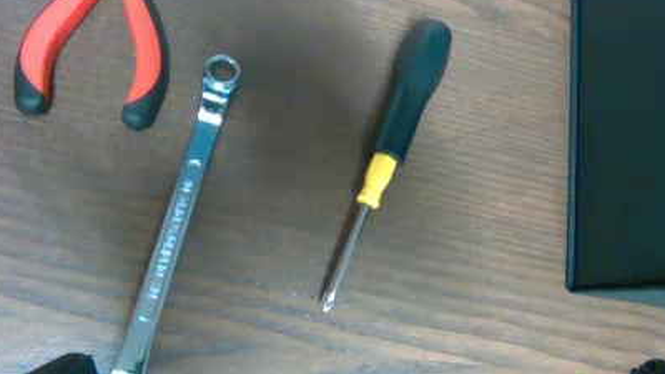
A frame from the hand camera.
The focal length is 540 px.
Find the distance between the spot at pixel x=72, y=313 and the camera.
21.4 cm from the camera.
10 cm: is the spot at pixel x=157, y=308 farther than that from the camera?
Yes
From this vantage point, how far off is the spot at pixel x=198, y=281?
I'd say 22.7 cm.
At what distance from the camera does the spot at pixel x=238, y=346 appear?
About 22.5 cm.
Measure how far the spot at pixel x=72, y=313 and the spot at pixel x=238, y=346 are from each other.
Around 6.5 cm.
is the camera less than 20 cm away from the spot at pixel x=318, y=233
No
